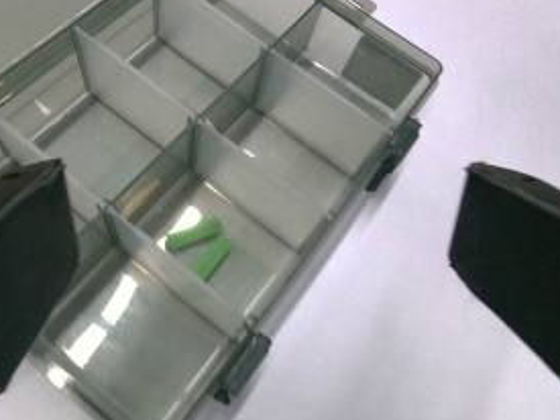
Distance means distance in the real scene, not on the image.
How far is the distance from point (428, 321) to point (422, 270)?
0.93 inches

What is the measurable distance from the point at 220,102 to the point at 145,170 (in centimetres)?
4.4

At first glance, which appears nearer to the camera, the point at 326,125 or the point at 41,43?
the point at 41,43

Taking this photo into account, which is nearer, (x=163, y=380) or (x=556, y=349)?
(x=556, y=349)

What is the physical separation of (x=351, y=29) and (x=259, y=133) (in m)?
0.065

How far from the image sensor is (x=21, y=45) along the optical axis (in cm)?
19.7

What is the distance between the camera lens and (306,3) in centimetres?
21.5

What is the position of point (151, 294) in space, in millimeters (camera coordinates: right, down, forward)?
(-53, 35, 175)

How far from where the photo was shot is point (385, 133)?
0.605ft

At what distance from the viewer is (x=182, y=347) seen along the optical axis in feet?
0.560

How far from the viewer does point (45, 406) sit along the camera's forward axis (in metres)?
0.151

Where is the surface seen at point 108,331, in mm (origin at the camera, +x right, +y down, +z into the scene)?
(-67, 47, 166)

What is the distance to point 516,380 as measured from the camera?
7.95 inches

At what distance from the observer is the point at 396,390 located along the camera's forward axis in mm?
186

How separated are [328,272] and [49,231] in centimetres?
13.9

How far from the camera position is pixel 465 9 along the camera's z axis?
0.295 m

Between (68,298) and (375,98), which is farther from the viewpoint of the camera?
(375,98)

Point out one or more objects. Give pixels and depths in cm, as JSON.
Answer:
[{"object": "box", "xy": [143, 182], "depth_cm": 15.8}]
